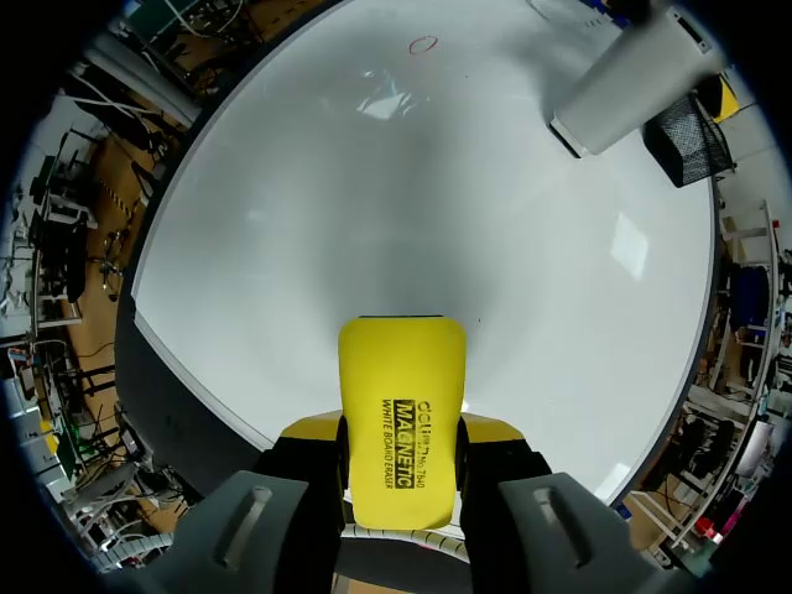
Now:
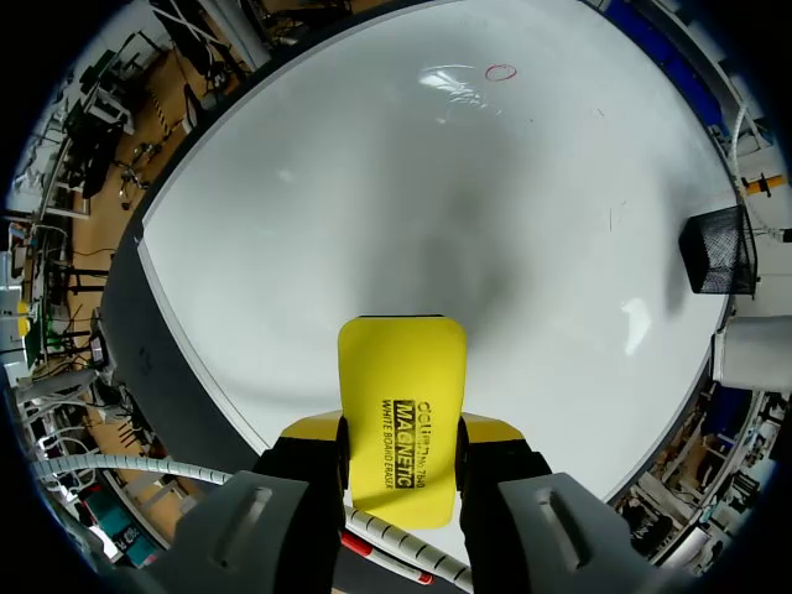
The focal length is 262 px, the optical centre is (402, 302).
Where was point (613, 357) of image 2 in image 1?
[617, 283]
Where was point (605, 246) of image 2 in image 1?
[574, 181]
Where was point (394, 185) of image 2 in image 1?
[354, 189]
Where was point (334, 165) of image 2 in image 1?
[293, 189]
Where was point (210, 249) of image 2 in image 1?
[203, 305]
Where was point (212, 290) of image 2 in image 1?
[216, 343]
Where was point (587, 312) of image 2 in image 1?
[577, 248]
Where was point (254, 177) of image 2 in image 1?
[222, 225]
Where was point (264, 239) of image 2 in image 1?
[249, 279]
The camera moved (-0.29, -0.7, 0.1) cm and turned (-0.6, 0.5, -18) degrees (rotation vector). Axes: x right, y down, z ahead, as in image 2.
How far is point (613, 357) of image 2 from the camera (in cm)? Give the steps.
Same point in image 1: (617, 283)
Lens distortion: too large to triangulate
Depth by eye ≈ 16.0 cm
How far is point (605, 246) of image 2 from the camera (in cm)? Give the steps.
Same point in image 1: (574, 181)
Lens distortion: too large to triangulate
Depth by eye ≈ 15.7 cm
